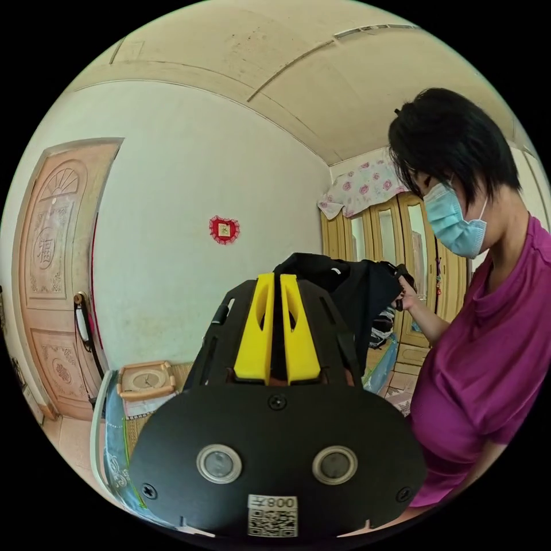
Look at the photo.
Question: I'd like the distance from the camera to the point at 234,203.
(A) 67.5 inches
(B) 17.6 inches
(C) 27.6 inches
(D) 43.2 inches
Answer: (A)

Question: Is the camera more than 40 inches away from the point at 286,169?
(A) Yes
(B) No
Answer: (A)

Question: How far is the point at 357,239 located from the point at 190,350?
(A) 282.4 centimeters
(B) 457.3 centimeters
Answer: (A)

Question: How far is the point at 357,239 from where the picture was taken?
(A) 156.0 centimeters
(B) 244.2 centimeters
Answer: (B)

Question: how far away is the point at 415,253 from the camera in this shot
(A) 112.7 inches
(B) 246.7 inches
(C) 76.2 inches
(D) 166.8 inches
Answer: (C)

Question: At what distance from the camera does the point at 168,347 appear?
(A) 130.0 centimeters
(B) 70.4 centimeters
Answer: (A)

